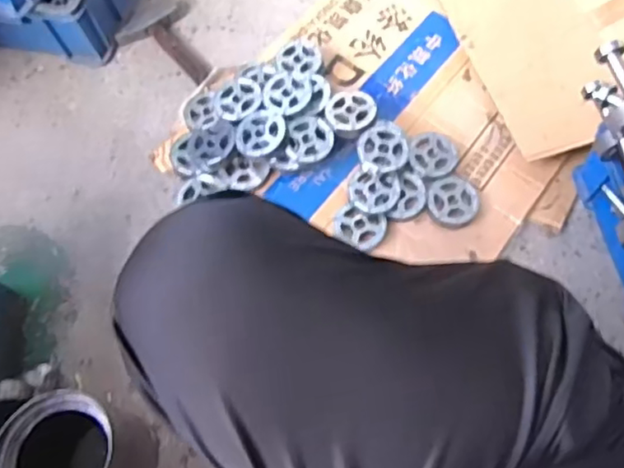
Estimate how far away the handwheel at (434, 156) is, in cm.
96.5
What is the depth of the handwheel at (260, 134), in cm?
92.6
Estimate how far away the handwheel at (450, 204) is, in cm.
93.2
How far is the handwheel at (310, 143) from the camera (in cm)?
93.7
